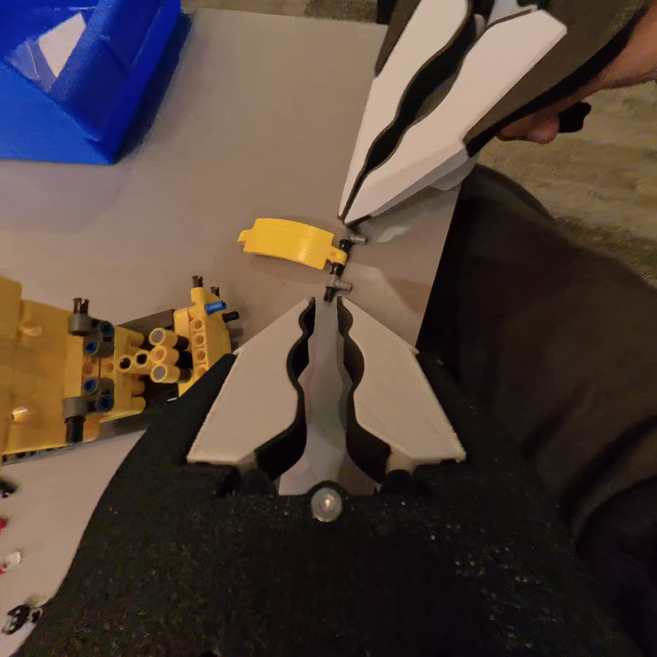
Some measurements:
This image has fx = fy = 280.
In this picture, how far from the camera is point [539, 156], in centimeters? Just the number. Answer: 101.7
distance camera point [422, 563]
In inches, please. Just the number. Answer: 1.8
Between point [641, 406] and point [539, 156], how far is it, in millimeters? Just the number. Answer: 1190
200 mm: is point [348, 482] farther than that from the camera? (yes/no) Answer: No
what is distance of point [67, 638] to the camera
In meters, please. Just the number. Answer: 0.039
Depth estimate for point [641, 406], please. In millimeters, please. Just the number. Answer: 214
